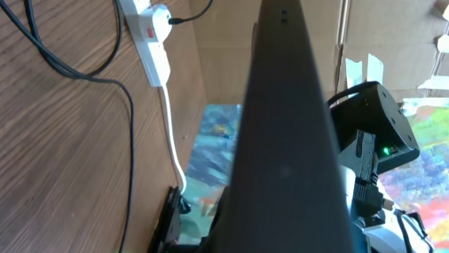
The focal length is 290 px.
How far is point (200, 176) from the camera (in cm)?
123.2
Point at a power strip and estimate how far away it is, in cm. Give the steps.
Pixel: (148, 16)
Endpoints: (131, 33), (168, 19)
Apparent span = √((168 - 131)² + (33 - 19)²) = 40 px
Physical span ≈ 6.5 cm
Depth = focal length × physical span / apparent span = 290 × 6.5 / 40 = 47.1 cm
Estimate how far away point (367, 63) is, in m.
0.905
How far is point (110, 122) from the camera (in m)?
0.414
